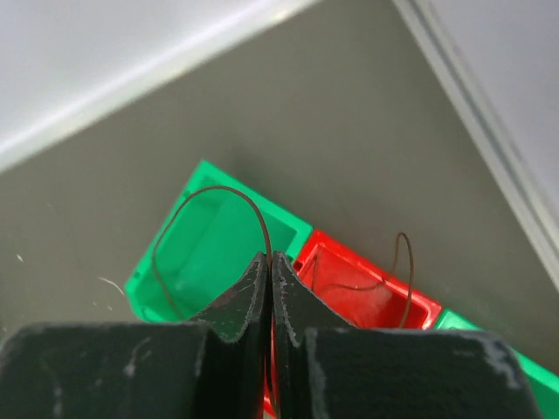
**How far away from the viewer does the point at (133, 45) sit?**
39.1 centimeters

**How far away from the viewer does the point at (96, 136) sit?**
43.0 centimeters

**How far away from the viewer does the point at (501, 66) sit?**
32.6 centimeters

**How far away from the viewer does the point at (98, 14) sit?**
33.7 centimeters

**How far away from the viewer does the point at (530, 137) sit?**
33.0 centimeters

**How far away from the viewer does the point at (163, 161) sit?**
41.0 centimeters

